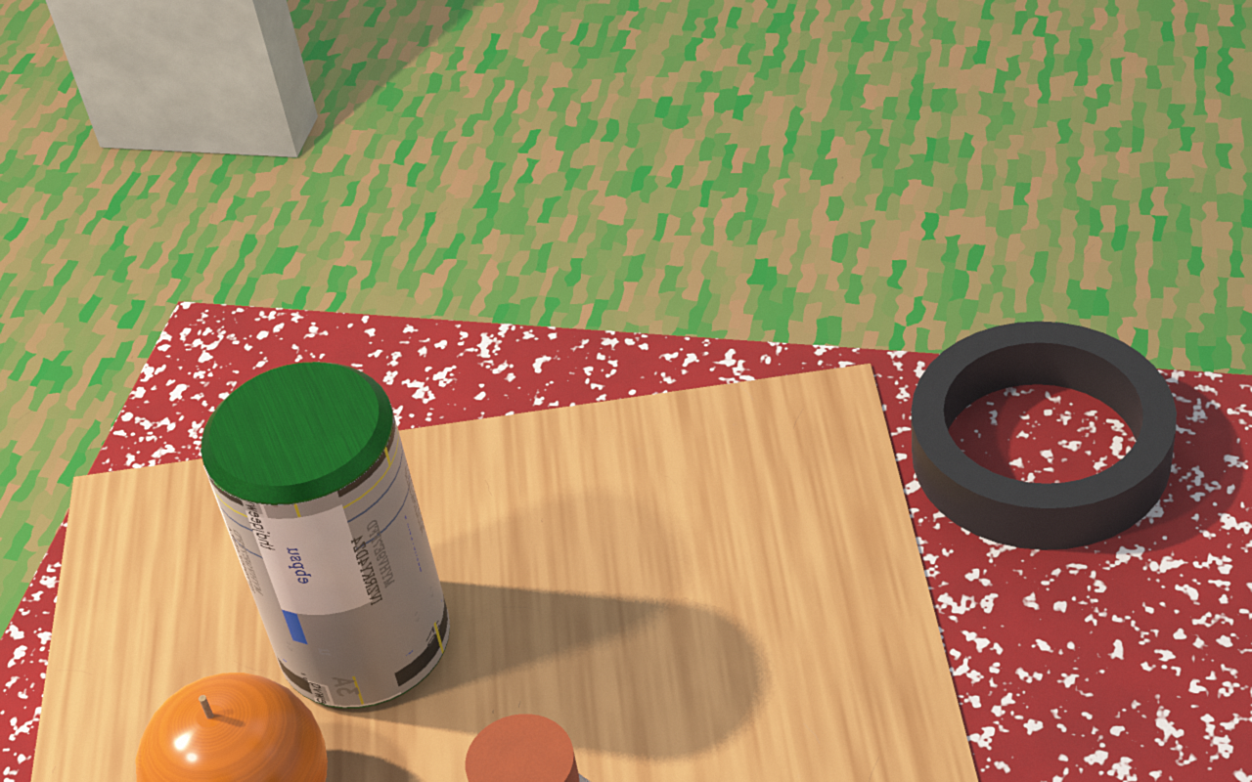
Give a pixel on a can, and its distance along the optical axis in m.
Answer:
(329, 532), 0.673 m

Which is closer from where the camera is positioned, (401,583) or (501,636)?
(401,583)

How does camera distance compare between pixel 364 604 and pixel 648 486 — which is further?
pixel 648 486

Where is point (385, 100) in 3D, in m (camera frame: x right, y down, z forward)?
(-0.306, -0.371, 2.568)

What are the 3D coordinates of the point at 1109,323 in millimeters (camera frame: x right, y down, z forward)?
(515, -72, 2145)

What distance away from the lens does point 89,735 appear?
2.461 feet

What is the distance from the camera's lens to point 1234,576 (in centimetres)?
74.6

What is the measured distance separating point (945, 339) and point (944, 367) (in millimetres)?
1367

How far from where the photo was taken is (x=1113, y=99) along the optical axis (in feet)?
7.906

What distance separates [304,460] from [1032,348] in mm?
309

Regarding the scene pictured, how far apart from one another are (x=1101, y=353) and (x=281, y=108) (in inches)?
70.22

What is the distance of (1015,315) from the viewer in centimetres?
216.9

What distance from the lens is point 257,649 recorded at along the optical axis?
0.770m

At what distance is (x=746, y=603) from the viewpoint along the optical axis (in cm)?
76.0

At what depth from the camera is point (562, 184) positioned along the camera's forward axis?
2410 mm

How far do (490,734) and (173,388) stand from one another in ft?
1.224

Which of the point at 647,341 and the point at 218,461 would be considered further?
the point at 647,341

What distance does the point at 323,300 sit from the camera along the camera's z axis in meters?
2.308
